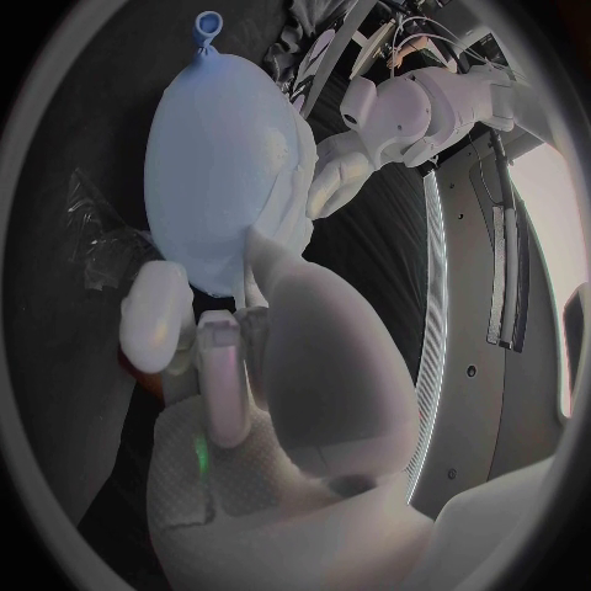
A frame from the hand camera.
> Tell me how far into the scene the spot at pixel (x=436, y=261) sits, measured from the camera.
Approximately 141cm.
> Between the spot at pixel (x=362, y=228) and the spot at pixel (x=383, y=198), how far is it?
Straight line: 47cm.
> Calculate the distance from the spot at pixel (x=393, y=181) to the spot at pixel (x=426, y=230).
Around 74cm, point to point.
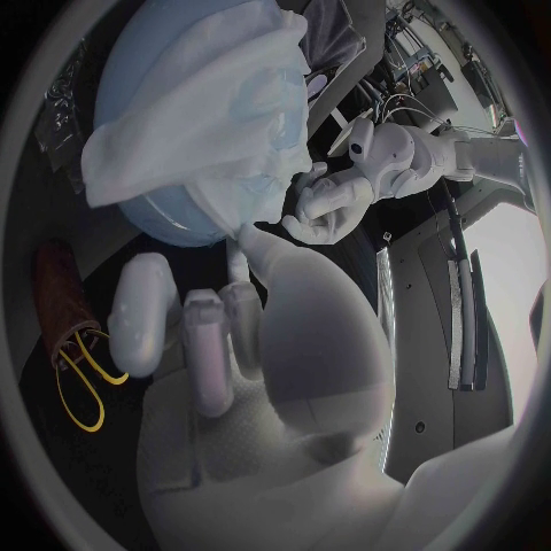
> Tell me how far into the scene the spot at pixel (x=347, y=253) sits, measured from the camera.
Approximately 156cm.
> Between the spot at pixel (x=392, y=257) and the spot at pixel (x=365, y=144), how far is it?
Straight line: 267cm.
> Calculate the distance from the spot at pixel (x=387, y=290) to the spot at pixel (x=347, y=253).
Around 91cm, point to point.
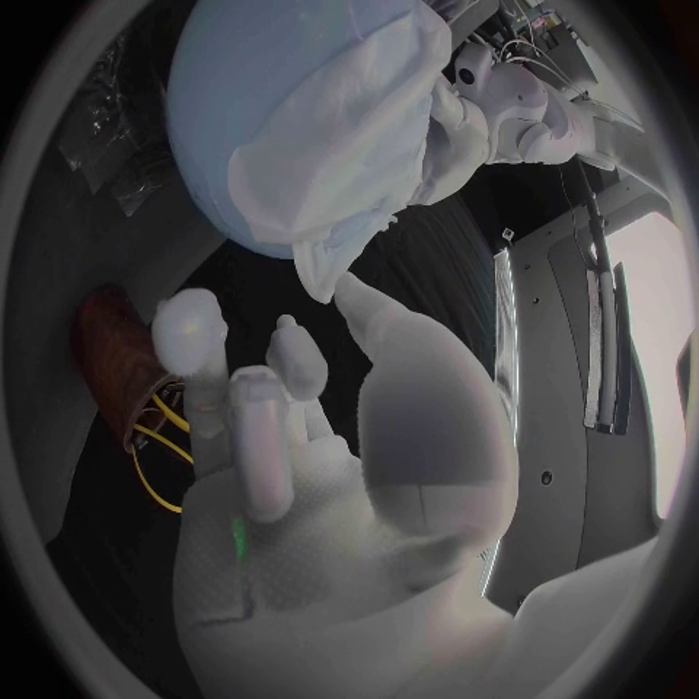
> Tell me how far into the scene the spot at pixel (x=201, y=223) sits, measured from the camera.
Approximately 18cm.
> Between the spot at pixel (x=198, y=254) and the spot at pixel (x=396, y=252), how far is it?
Straight line: 95cm.
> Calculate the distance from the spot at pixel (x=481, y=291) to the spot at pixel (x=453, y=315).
Around 74cm, point to point.
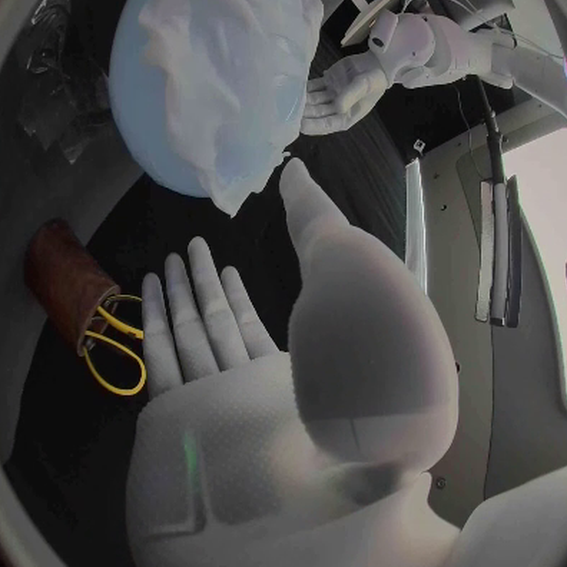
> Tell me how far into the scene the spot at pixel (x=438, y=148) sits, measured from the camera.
Approximately 187cm.
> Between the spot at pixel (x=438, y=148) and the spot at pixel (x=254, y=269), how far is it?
Straight line: 290cm.
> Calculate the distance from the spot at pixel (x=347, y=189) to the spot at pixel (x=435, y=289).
Around 107cm, point to point.
